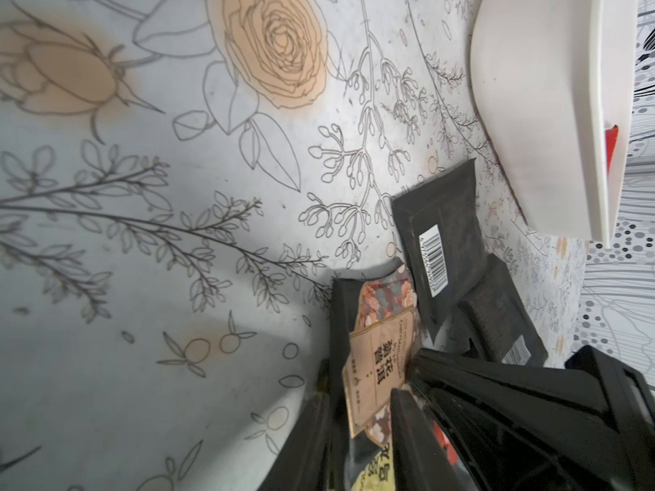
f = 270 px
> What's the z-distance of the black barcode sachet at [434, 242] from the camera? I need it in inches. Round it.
6 in
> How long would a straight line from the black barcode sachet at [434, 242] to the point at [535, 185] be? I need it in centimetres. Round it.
12 cm
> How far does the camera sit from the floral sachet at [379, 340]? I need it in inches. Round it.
5 in
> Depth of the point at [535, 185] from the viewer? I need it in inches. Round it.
8 in
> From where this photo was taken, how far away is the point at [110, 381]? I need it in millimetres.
72 mm
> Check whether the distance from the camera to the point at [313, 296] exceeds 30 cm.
Nope
